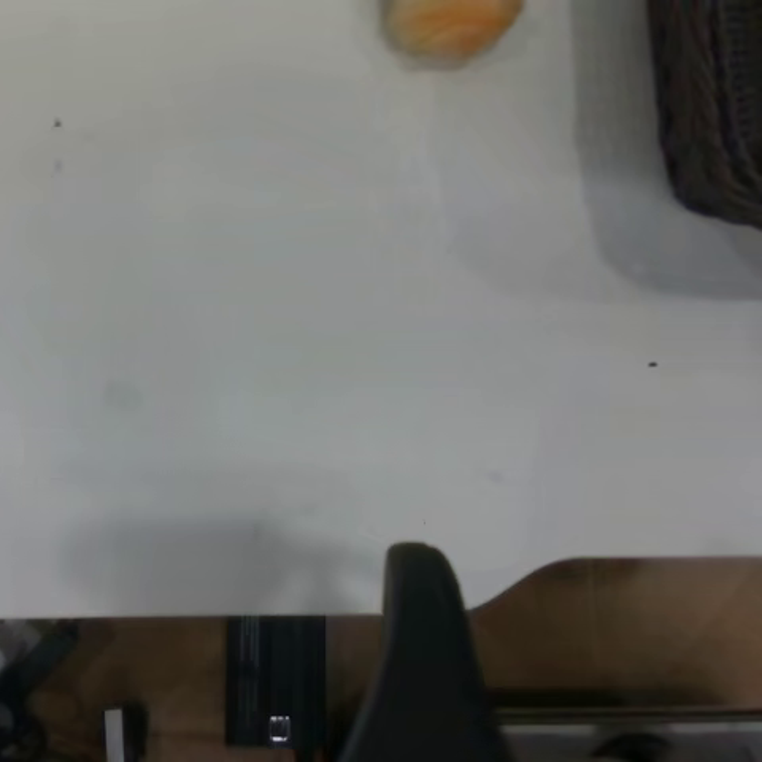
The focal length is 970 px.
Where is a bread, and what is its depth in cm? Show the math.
Pixel: (429, 27)
Edge pixels: (389, 29), (507, 29)
Span in pixels = 507 − 389 = 118 px
Physical span ≈ 5.3 cm
Depth = focal length × physical span / span in pixels = 970 × 5.3 / 118 = 43.6 cm
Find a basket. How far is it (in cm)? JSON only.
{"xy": [707, 40], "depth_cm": 37.3}
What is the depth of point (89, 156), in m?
0.46
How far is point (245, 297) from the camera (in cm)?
45.4
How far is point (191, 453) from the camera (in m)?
0.45
